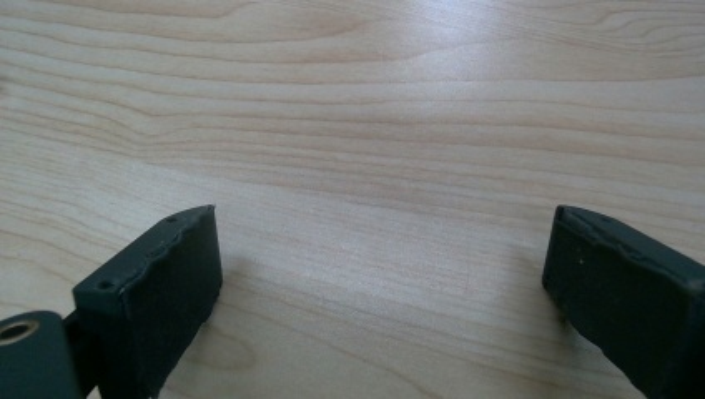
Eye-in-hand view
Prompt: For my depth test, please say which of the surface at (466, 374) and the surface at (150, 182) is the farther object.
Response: The surface at (150, 182)

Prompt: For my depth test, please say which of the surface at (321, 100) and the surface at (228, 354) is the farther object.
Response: The surface at (321, 100)

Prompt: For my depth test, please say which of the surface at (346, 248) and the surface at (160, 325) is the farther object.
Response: The surface at (346, 248)

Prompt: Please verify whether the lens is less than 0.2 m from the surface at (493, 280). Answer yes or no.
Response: Yes

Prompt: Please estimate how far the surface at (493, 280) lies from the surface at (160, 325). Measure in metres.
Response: Roughly 0.081 m

